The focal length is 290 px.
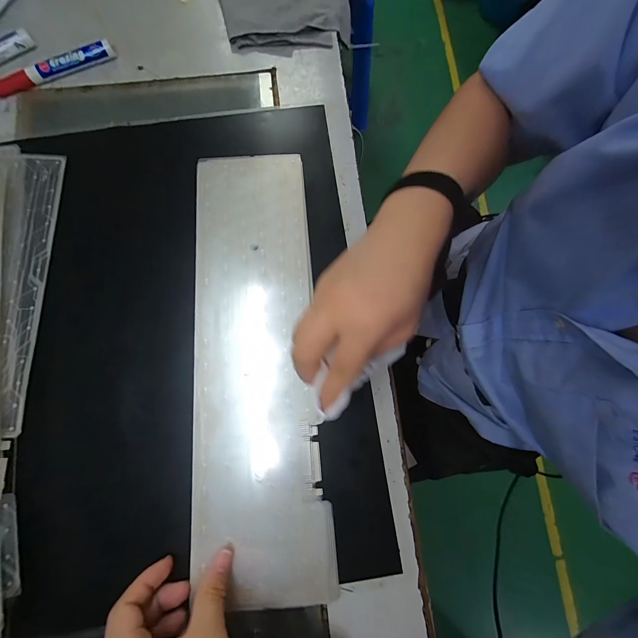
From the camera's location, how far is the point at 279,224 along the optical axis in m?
0.303

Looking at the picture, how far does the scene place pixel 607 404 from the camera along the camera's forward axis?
194 millimetres

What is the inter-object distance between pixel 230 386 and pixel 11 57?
48.3 centimetres

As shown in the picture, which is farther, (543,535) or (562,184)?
(543,535)

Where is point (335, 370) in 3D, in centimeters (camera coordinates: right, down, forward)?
(1.2, 3.6, 20.3)

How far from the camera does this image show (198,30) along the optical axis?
360mm

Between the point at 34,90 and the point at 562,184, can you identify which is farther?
the point at 34,90

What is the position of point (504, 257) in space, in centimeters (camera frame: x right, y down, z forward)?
(19.9, -6.5, 30.9)

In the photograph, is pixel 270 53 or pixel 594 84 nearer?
pixel 594 84

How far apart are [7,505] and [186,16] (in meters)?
0.561

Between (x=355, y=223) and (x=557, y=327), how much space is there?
0.207 meters

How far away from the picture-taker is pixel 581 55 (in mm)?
196

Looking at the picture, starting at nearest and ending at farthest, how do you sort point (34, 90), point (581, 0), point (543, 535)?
point (581, 0) → point (34, 90) → point (543, 535)

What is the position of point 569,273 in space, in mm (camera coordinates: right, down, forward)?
(199, -36, 229)

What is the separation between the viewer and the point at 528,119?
24.3 cm

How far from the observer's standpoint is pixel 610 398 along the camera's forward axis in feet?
0.631

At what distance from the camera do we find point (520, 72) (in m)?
0.230

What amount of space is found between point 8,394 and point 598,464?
1.545ft

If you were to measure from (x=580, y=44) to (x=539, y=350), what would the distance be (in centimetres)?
22.5

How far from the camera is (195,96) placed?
34.0 centimetres

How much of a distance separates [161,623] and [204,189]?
38.8 centimetres

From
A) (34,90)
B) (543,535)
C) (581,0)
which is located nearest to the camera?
(581,0)

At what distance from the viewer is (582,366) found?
0.716 ft
